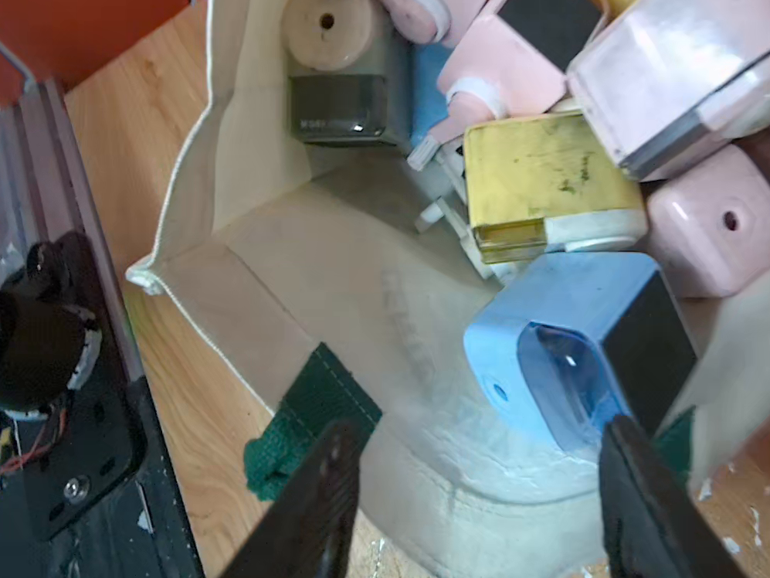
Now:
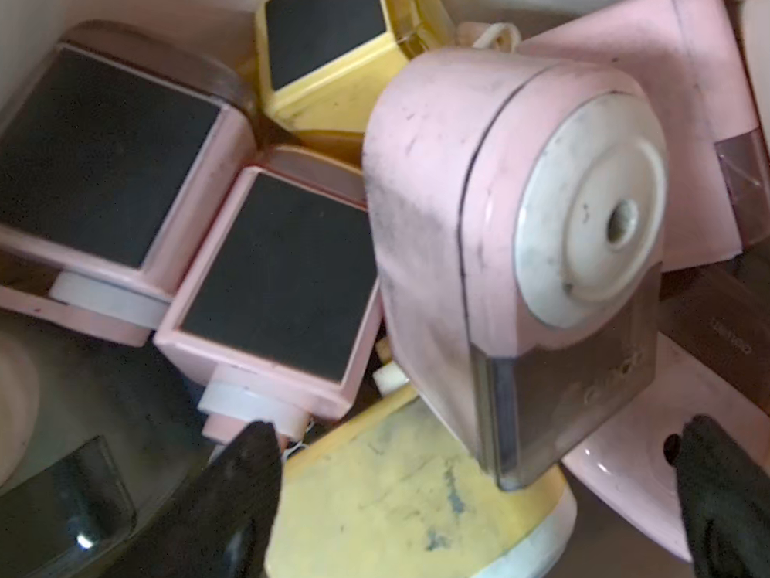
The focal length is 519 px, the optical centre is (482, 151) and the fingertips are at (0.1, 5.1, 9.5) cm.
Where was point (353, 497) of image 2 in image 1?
[526, 148]
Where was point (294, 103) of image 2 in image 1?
out of view
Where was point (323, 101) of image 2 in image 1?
out of view
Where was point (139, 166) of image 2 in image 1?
out of view
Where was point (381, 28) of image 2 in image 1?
out of view
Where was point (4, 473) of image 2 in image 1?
[345, 62]
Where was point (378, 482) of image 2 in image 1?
[542, 147]
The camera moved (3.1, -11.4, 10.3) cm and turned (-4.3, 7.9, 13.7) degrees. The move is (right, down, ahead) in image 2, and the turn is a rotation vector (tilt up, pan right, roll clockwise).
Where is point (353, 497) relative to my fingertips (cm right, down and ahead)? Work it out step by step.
Match in image 1: (526, 148)
Lens distortion: small
Corrected for the turn = (526, 148) rotated by (4.3, -7.9, -13.7) degrees = (448, 107)
Parallax in y = 107 - 497 = -390 px
Pixels from centre = 107 - 151 = -44 px
Depth = (focal length * move down - pixels from centre * move ahead) / parallax = (519 * (-11.4) - (-44) * 10.3) / (-390) = (-5916.6 - (-453.2)) / (-390) = -5463.4 / (-390) = 14.0 cm
Right of the camera ~ -3.5 cm
Down from the camera ~ 8.7 cm
Offset = (right, down, depth) - fingertips = (-3.5, 8.7, 14.0) - (0.1, 5.1, 9.5) = (-3.6, 3.6, 4.5) cm
Between the fingers? no
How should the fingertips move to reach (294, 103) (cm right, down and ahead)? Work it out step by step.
Match in image 1: out of view, so can't triangulate
Depth by eye ~ 14.9 cm
Right of the camera = (x - centre x) * depth / focal length = (294 - 482) * 14.9 / 519 = -5.4 cm
Down from the camera = (y - centre y) * depth / focal length = (103 - 151) * 14.9 / 519 = -1.4 cm
Offset = (right, down, depth) - fingertips = (-5.4, -1.4, 14.9) - (0.1, 5.1, 9.5) = (-5.5, -6.5, 5.4) cm
Between the fingers? no
